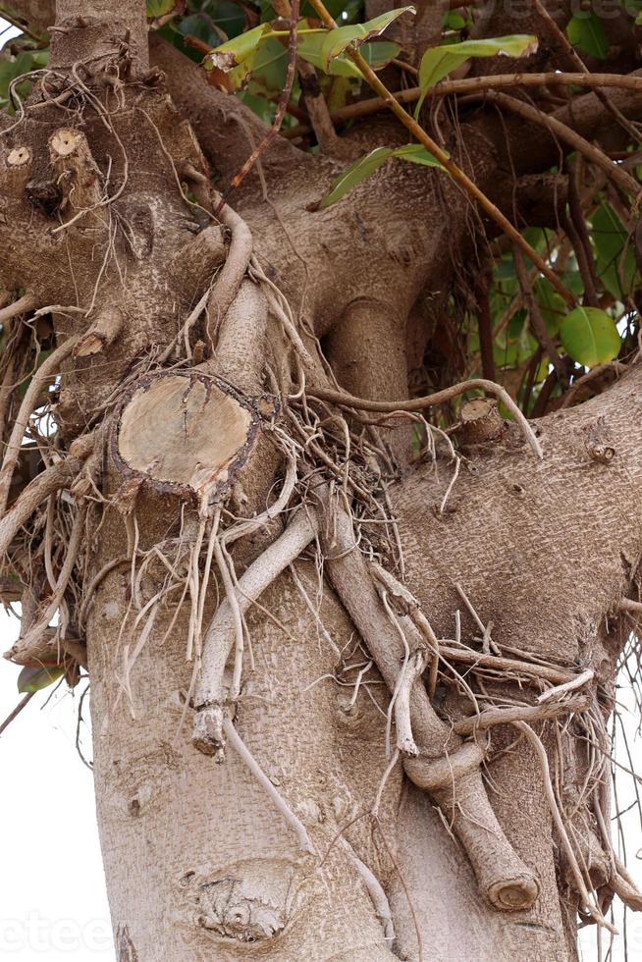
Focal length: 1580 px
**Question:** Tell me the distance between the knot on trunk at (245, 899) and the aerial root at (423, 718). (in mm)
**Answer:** 259 mm.

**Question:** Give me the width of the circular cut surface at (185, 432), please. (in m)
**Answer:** 0.133 m.

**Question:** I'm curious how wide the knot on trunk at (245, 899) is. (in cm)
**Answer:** 9.5 cm.

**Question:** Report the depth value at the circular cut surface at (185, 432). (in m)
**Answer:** 1.562 m.

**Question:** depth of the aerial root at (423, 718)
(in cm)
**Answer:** 154.8 cm.

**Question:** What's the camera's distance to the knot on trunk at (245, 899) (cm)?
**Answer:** 141.1 cm.

